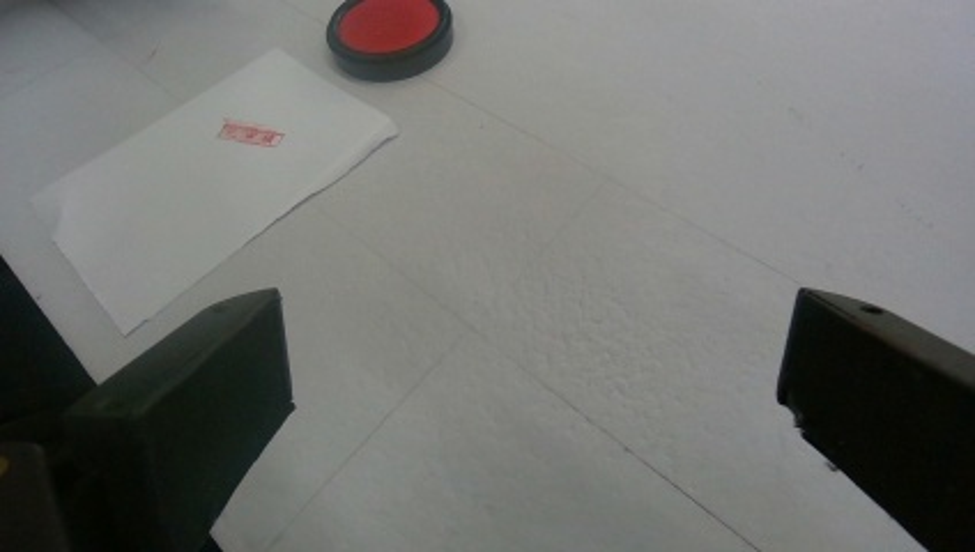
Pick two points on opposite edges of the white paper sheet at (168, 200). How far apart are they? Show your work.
True span ≈ 14.5 cm
Edge pixels: (77, 268), (327, 83)
Span in the image = √((327 - 77)² + (268 - 83)²) = 311 px
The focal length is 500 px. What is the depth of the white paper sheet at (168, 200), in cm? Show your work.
Depth = focal length · true span / span in the image = 500 · 14.5 / 311 = 23.3 cm
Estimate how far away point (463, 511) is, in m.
0.16
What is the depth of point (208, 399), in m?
0.07
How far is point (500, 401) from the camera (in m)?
0.17
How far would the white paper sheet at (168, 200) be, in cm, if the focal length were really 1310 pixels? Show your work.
Depth = focal length · true span / span in the image = 1310 · 14.5 / 311 = 61.1 cm
